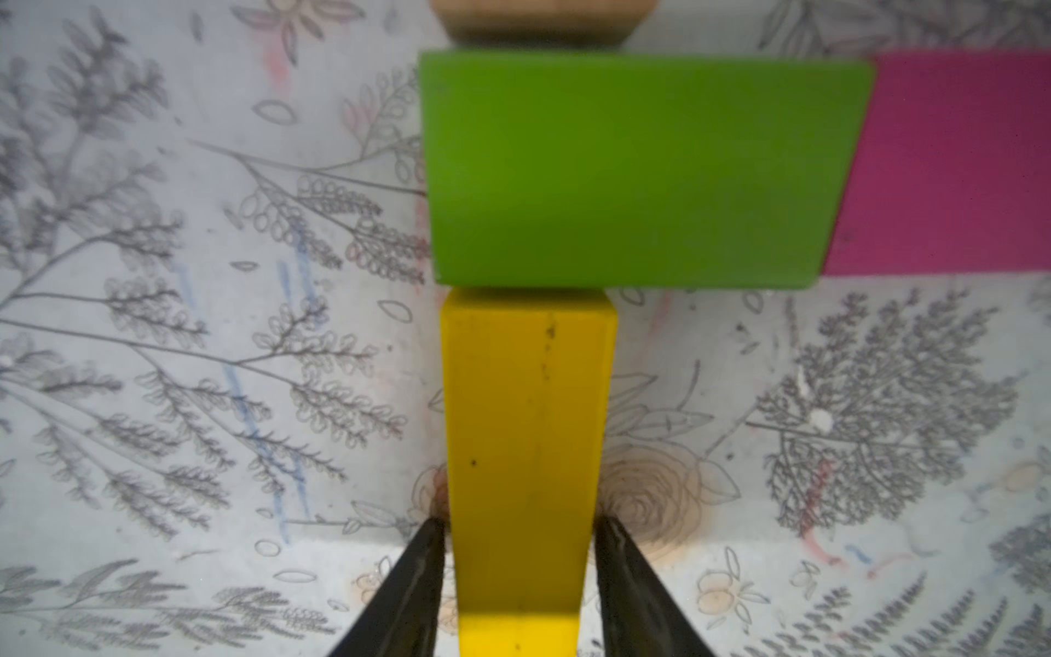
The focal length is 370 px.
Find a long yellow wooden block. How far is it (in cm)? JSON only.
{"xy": [527, 345], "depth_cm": 6.2}
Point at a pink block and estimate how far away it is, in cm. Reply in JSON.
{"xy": [947, 199], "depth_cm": 5.5}
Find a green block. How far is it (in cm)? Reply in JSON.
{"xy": [614, 169], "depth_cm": 5.2}
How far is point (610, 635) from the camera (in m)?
0.083
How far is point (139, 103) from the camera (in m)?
0.062
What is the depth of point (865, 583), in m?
0.105
